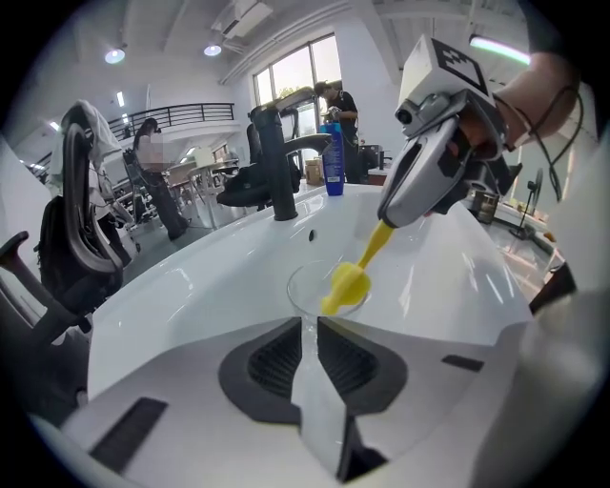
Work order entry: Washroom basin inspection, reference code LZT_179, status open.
> how far away is the surface at (x=355, y=193) from the yellow brush seen at (x=347, y=284)
0.332 m.
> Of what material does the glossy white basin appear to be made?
The basin appears to be made of ceramic.
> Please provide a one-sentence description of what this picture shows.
A hand-held gripper holds a yellow cleaning tool against a clear vessel over a white basin, while a second gripper reaches in from the foreground and people are visible in the room behind.
> What's the camera's distance to the yellow brush seen at (x=347, y=284)?
0.132 m.
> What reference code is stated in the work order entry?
The reference code stated in the work order entry is LZT_179.
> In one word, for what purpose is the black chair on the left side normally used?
Sitting
> What's the distance to the surface at (x=290, y=198) from the camera position?
0.245 m.
